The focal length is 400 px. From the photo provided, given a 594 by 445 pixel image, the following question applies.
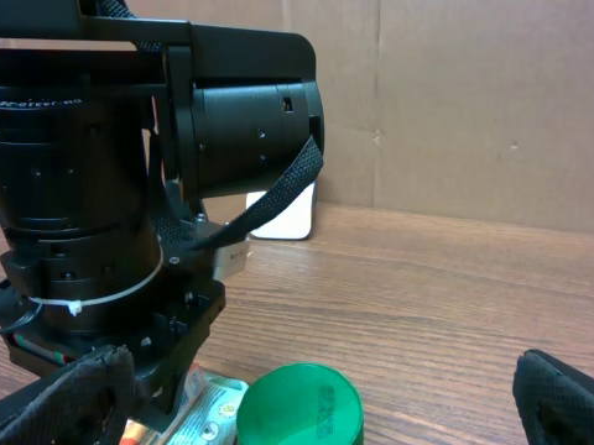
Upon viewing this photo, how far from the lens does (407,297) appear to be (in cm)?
42.3

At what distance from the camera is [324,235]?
1.855ft

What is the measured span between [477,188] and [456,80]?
6.11 inches

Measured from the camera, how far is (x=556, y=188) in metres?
0.520

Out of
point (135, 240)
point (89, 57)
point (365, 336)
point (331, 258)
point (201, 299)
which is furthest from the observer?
point (331, 258)

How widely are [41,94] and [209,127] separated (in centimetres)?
5.3

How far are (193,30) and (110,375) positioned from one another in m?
0.112

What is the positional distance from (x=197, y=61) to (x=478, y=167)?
50.2 cm

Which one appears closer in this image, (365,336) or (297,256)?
(365,336)

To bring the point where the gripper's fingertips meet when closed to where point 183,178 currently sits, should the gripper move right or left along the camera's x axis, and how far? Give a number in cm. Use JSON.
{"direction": "left", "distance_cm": 4.8}

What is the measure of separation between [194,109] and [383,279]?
35.4cm

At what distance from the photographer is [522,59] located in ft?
1.566

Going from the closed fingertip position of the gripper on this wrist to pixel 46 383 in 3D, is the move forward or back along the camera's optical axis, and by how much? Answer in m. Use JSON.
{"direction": "back", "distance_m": 0.019}

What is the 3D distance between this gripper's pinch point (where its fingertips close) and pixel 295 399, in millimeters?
131

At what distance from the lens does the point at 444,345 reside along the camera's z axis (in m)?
0.354

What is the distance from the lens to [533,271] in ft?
1.483

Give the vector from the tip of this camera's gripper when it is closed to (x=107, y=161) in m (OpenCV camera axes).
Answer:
(-0.073, -0.056, 0.052)

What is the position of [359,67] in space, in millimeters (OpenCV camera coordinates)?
(90, -222, 568)

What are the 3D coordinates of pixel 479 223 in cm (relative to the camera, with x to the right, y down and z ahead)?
(27.0, 0.1, 57.5)

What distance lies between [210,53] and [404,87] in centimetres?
46.3

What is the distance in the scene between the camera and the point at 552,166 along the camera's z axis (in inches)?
20.11

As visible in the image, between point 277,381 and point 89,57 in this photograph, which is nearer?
point 89,57

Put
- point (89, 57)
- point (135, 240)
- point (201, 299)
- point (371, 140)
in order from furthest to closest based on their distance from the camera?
point (371, 140) → point (201, 299) → point (135, 240) → point (89, 57)

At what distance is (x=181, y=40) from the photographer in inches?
5.40

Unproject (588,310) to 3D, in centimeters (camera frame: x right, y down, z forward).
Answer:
(29.4, 8.9, 38.2)

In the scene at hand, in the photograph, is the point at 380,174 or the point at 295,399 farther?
the point at 380,174

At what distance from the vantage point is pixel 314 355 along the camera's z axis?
1.164ft
